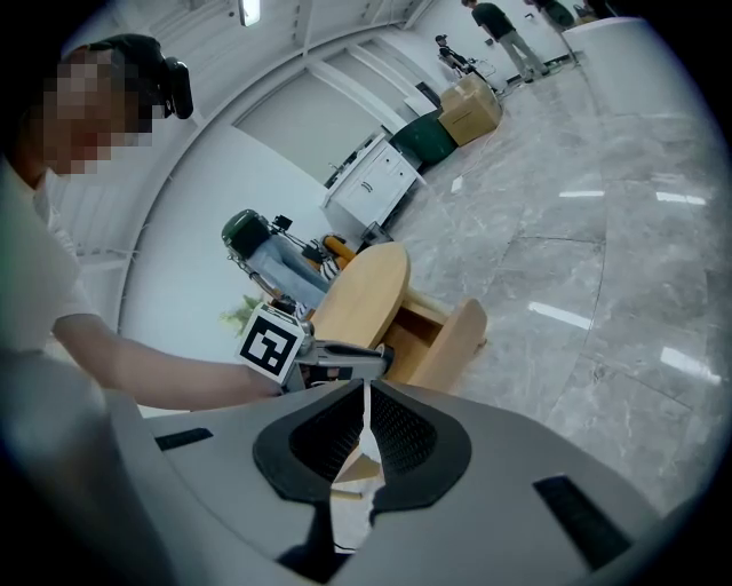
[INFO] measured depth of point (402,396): 78 millimetres
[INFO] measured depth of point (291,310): 1840 millimetres
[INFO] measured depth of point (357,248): 2199 millimetres
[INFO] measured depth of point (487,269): 678 millimetres
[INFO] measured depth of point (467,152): 1447 millimetres
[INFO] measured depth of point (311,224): 1930 millimetres
